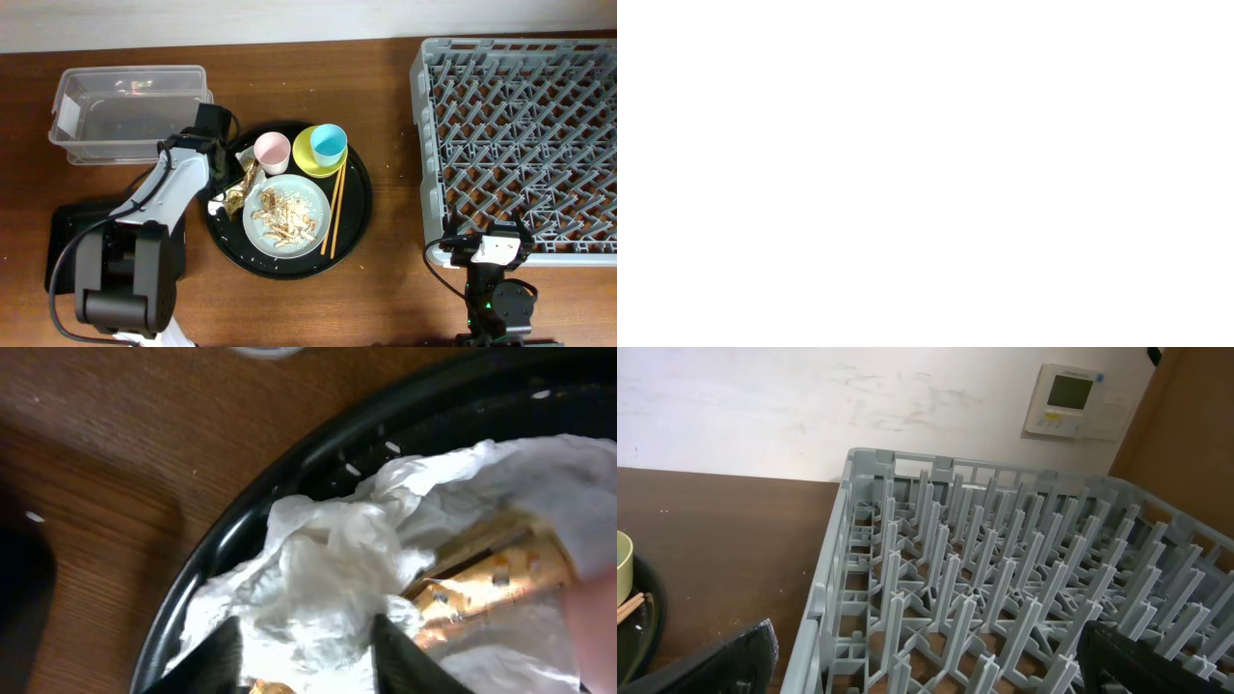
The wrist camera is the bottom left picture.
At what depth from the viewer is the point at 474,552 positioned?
9.9cm

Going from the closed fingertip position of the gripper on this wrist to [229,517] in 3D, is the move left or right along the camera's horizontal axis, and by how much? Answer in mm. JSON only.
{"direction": "left", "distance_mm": 25}

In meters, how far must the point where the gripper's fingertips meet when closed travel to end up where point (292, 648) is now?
0.01

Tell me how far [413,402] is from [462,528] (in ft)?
0.14

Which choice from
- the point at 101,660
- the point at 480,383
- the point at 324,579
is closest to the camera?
the point at 324,579

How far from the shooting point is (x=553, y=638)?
10.2 cm

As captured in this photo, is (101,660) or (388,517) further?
(101,660)

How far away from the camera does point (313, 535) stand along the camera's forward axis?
0.298 feet

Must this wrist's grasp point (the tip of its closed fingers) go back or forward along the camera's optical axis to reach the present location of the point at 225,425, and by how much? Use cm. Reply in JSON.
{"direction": "forward", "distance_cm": 2.2}

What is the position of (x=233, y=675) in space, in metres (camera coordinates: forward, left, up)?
(0.086, 0.021, -0.043)

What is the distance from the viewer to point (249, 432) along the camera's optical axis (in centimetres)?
11.8

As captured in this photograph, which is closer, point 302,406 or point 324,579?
point 324,579

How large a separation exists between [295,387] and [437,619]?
0.10 meters

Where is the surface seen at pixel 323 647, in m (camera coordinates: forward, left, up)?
(0.082, -0.004, -0.033)

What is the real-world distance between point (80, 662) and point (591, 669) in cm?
19.2

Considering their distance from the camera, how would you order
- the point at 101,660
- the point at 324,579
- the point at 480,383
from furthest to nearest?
the point at 101,660, the point at 480,383, the point at 324,579

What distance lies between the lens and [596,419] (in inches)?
4.67

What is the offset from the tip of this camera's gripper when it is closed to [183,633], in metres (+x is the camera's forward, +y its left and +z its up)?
(0.011, 0.042, -0.005)

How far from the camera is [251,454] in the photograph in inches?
4.73

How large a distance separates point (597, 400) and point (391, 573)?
0.11 meters

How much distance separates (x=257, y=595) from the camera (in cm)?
9.0

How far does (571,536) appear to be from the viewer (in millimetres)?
98

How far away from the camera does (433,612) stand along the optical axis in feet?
0.33

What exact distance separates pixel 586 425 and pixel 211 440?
143 millimetres

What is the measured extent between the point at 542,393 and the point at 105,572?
183 millimetres

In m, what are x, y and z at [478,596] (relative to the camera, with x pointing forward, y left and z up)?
(0.100, -0.054, -0.024)
